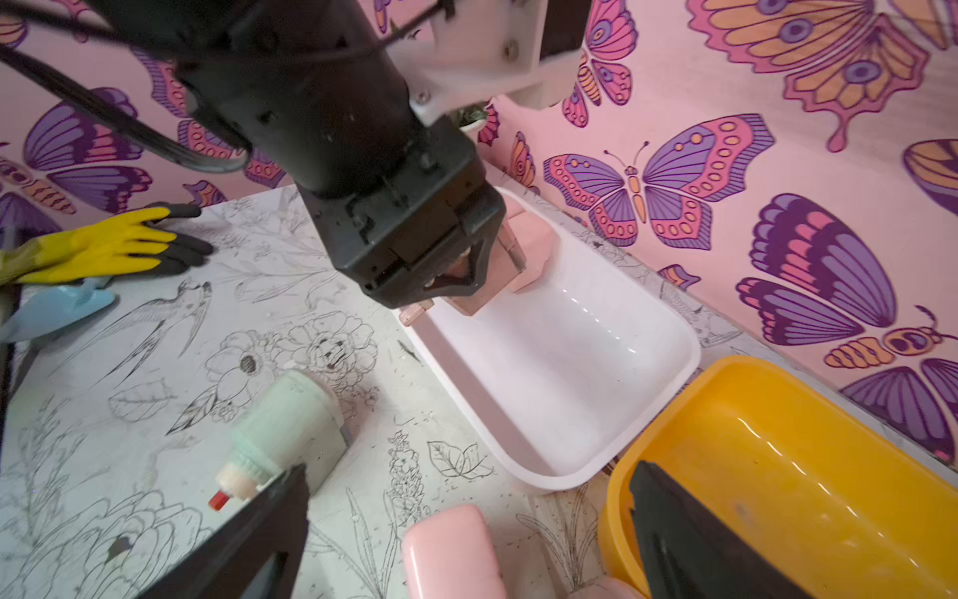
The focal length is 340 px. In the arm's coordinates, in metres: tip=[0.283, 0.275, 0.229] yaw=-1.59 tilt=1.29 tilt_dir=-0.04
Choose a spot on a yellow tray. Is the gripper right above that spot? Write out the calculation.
Yellow tray: at (846, 514)
Where the gripper would land: (448, 586)
Offset right in the picture ≈ 0.350 m
Offset up in the picture ≈ 0.064 m
Picture right, in the arm's axes = (cos(yaw), sin(yaw)) = (cos(-1.59), sin(-1.59)) = (-0.019, -1.000)
Picture up, in the arm's axes = (-sin(yaw), cos(yaw)) = (1.000, -0.019)
Move = offset right · picture right + offset up · picture up = 0.350 · (-0.019, -1.000) + 0.064 · (1.000, -0.019) = (0.057, -0.351) m
Goal = tip + move = (0.283, 0.275) + (0.057, -0.351) = (0.340, -0.076) m
Distance to move = √(0.057² + (-0.351)²) = 0.356 m
Lined up (within 0.02 m)? 0.356 ≥ 0.02, so no
